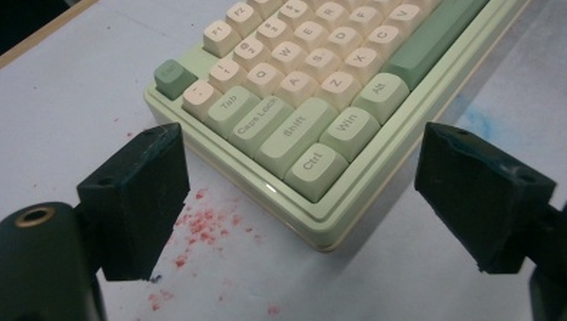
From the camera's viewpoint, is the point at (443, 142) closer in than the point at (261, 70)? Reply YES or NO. YES
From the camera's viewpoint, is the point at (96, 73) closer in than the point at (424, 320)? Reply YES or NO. NO
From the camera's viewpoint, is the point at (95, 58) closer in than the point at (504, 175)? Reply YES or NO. NO
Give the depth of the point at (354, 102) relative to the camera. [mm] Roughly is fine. Approximately 143 mm.
